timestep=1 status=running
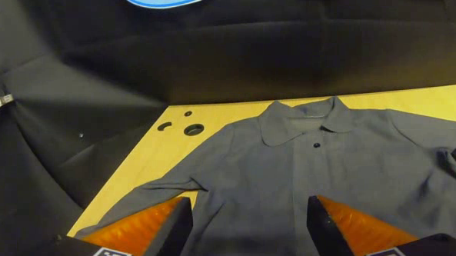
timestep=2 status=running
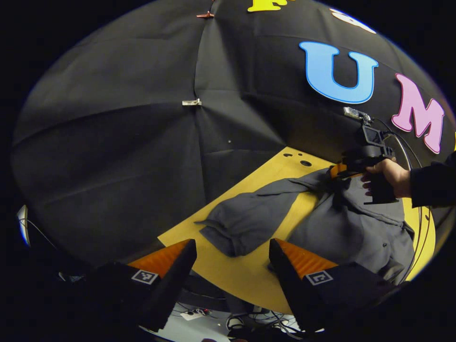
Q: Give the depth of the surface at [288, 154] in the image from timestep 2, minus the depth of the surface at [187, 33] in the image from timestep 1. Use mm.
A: 186 millimeters
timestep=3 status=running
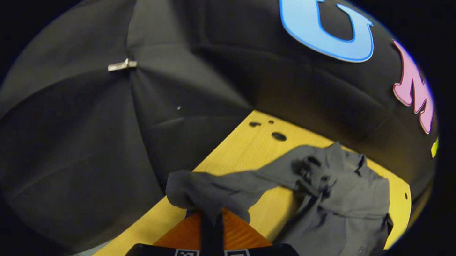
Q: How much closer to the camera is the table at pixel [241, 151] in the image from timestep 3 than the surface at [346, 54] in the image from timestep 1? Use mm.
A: 87 millimeters
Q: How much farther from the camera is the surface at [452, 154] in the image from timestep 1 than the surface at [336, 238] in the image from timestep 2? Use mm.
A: 48 millimeters
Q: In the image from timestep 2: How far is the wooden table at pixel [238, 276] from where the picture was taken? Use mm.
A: 215 millimeters
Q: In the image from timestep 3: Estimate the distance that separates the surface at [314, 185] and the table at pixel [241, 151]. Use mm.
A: 220 millimeters
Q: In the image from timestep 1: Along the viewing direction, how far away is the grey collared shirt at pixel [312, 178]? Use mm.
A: 387 millimeters
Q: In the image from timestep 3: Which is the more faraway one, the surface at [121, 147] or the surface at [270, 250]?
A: the surface at [121, 147]
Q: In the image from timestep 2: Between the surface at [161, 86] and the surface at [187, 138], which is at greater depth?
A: the surface at [187, 138]
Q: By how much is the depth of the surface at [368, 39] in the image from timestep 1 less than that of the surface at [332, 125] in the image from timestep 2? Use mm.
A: 71 millimeters
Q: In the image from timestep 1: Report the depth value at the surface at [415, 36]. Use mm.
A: 417 millimeters
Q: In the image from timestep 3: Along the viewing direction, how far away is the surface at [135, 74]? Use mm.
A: 422 millimeters
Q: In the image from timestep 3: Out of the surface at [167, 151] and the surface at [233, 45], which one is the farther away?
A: the surface at [167, 151]
